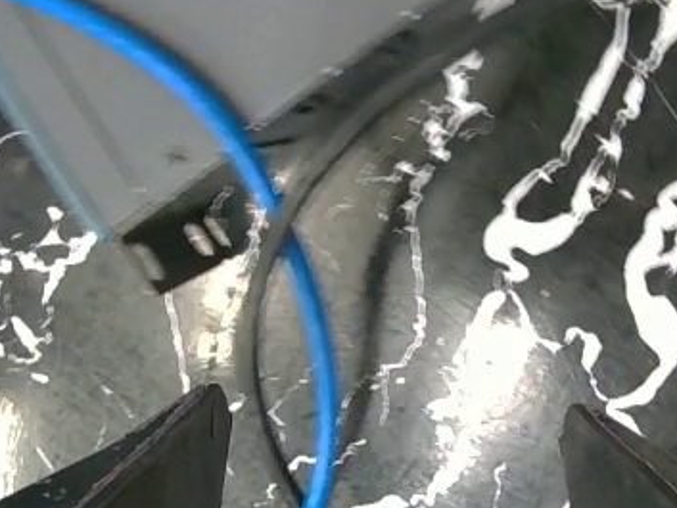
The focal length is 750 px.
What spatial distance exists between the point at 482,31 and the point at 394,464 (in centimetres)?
13.5

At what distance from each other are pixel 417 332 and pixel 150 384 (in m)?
0.098

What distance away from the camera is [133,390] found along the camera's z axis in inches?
10.45

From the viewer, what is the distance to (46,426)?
0.281m

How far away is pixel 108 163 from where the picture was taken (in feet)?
0.653

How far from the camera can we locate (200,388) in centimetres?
15.4

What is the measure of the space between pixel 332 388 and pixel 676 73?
0.121 m

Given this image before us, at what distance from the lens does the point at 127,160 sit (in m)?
0.197

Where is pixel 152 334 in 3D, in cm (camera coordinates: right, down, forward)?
(-6.3, 2.8, 25.8)

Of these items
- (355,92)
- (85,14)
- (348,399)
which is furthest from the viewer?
(348,399)

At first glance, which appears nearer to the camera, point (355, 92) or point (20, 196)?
point (355, 92)

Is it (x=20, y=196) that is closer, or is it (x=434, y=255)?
(x=434, y=255)

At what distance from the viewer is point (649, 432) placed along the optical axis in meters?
0.213

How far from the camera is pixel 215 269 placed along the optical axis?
0.246 m

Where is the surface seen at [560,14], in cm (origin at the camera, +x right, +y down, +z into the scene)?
(5.9, -6.3, 19.9)

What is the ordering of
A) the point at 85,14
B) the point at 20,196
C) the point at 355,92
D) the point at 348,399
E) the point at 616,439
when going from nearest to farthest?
the point at 616,439
the point at 85,14
the point at 355,92
the point at 348,399
the point at 20,196

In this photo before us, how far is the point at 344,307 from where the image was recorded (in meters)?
0.235

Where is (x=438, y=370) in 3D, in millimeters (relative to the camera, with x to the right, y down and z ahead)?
(31, 36, 229)

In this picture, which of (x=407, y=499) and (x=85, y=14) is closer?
(x=85, y=14)

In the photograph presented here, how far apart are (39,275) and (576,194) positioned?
0.593 feet

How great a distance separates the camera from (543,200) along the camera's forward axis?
0.687ft

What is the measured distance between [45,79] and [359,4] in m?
0.084
